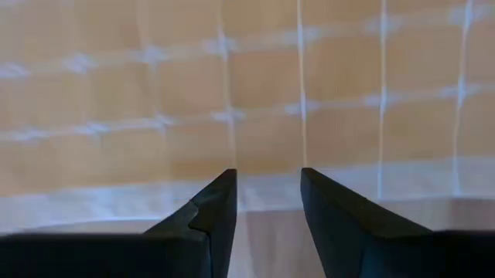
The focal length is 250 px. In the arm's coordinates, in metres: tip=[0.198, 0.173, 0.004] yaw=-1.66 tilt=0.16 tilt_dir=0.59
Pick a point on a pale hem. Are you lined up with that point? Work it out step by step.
Pale hem: pixel (263, 189)
Where the gripper would land: (271, 169)
Offset right in the image ≈ -0.003 m
Offset up in the image ≈ -0.011 m
Image right, in the arm's axes = (cos(yaw), sin(yaw)) = (cos(-1.66), sin(-1.66)) = (-0.089, -0.996)
Image up, in the arm's axes = (-sin(yaw), cos(yaw)) = (0.996, -0.089)
Move = offset right × image right + offset up × image up = -0.003 × (-0.089, -0.996) + (-0.011) × (0.996, -0.089) = (-0.011, 0.004) m
New position = tip + move = (0.198, 0.173) + (-0.011, 0.004) = (0.187, 0.177) m
Length of the move = √((-0.011)² + 0.004²) = 0.012 m
Lined up (within 0.02 m)? 0.012 < 0.02, so yes
